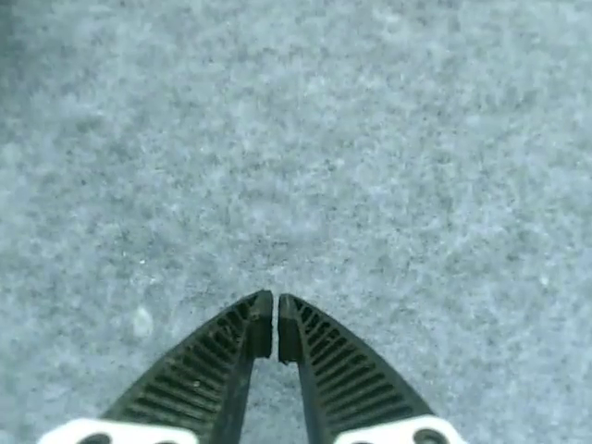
### please estimate depth for the spot at (237, 334)
(Unit: inches) Format: JSON
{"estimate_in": 4.2}

### What's the z-distance of the spot at (474, 151) from the camera, in inches? Format: JSON
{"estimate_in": 5.6}

### Guess how far the spot at (43, 323) is from the lens. (Unit: inches) Format: JSON
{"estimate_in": 5.3}

### How far does the camera sit from the spot at (574, 229), in inches? Format: JSON
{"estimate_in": 5.5}

### The spot at (444, 136) closer than 3 inches to the lens? Format: JSON
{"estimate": false}

### Estimate the camera's range to the spot at (544, 375). (Unit: inches) Format: JSON
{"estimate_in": 5.2}

### How much distance lies between the spot at (474, 151) and the spot at (237, 334), point to point, in inches? Format: JSON
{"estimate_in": 3.9}

### depth from camera for the spot at (265, 150)
(Unit: inches) Format: JSON
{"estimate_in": 5.6}

